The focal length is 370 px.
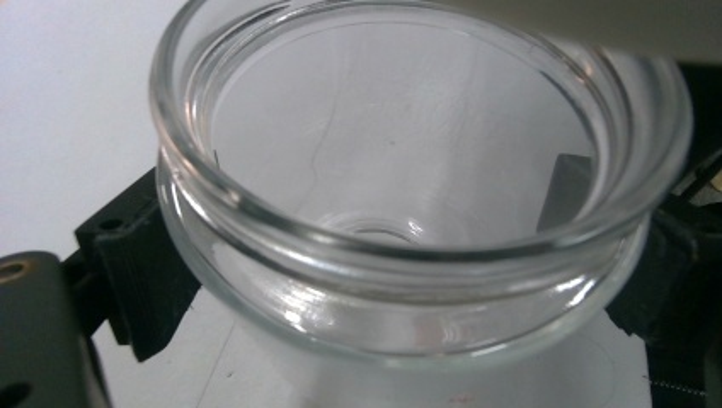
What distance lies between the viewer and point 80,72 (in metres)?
0.270

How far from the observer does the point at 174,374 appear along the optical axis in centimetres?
17.2

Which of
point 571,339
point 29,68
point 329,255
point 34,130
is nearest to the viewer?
point 329,255

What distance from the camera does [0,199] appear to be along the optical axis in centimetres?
21.4

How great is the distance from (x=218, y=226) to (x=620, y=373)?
0.666 feet

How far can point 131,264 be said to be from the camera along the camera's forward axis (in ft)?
0.227

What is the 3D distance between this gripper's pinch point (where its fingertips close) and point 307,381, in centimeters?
11.2

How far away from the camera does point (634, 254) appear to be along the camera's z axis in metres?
0.074

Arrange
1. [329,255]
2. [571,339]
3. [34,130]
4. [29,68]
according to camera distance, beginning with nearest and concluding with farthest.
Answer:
[329,255], [571,339], [34,130], [29,68]

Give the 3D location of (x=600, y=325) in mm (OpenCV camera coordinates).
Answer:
(124, 63, 190)

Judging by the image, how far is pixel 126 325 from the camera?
0.241ft

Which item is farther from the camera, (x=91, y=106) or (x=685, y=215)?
(x=91, y=106)

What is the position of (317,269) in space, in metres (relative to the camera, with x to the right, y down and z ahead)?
(-0.008, 0.011, 0.064)

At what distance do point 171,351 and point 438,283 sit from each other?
0.166m

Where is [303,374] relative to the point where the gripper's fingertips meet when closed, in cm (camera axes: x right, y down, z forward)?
(-3.1, 8.4, 6.4)

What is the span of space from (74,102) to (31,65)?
5.7cm

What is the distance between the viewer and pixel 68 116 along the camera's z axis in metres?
0.248

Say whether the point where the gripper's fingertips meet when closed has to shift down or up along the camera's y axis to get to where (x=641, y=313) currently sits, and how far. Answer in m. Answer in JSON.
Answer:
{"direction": "down", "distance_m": 0.027}

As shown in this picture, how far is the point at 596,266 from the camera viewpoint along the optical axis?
0.238ft

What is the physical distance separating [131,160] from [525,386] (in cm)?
25.7

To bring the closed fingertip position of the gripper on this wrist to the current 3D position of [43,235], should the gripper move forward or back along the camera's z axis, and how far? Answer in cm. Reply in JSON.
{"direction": "forward", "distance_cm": 9.6}

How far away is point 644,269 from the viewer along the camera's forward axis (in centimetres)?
7.4

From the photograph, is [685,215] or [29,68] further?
[29,68]

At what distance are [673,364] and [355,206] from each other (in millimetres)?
134

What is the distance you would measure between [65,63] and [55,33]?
41 mm

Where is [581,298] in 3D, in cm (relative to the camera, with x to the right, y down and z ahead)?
(4.4, 1.9, 7.3)

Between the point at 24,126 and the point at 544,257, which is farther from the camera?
the point at 24,126
